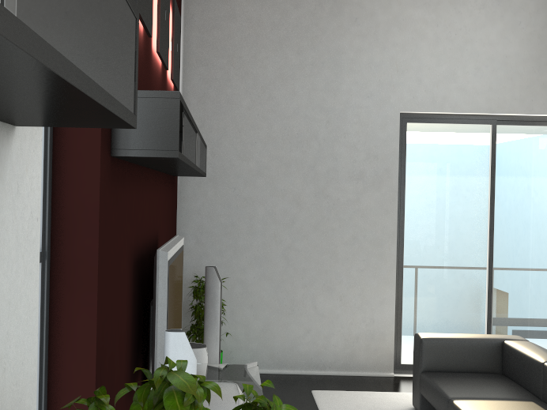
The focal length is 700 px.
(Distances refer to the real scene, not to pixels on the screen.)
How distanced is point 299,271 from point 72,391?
4464mm

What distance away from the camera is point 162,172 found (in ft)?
18.1

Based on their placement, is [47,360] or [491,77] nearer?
[47,360]

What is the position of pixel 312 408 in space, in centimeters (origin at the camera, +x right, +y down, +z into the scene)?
(33, 174, 607)

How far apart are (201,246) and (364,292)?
1729 millimetres

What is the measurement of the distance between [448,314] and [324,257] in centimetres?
144

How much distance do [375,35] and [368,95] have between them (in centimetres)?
61

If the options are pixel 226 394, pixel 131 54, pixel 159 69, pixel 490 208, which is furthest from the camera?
pixel 490 208

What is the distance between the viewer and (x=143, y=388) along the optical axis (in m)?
1.29

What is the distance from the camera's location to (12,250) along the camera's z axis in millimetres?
1720

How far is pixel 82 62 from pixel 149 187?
356 cm

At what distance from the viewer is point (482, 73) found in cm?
728

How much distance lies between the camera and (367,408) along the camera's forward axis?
20.0ft

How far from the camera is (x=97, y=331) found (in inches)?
114

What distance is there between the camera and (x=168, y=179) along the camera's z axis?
20.0ft

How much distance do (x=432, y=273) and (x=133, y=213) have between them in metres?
4.31

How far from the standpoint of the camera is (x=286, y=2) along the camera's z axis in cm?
715

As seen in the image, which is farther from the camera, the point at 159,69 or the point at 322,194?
the point at 322,194

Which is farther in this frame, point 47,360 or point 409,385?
point 409,385

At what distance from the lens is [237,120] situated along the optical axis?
281 inches

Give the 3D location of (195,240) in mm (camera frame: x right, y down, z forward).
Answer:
(-797, 364, 7130)

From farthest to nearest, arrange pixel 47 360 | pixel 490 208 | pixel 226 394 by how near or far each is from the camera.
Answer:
pixel 490 208
pixel 226 394
pixel 47 360

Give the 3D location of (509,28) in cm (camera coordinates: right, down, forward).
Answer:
(239, -180, 729)
